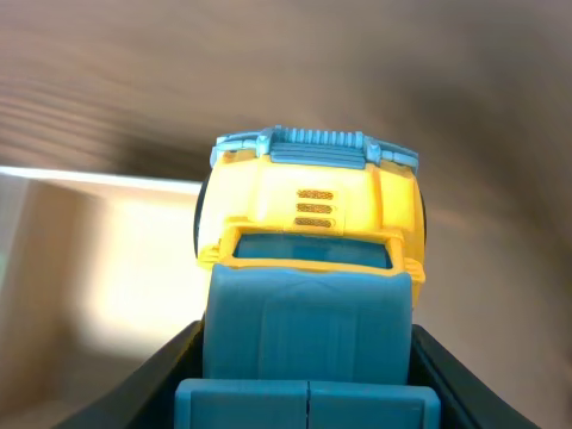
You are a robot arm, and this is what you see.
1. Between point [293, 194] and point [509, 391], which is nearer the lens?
point [293, 194]
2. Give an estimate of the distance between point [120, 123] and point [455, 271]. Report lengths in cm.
33.4
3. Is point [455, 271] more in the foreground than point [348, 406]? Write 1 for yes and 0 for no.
0
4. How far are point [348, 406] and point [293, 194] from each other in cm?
4.6
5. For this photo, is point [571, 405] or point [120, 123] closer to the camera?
point [571, 405]
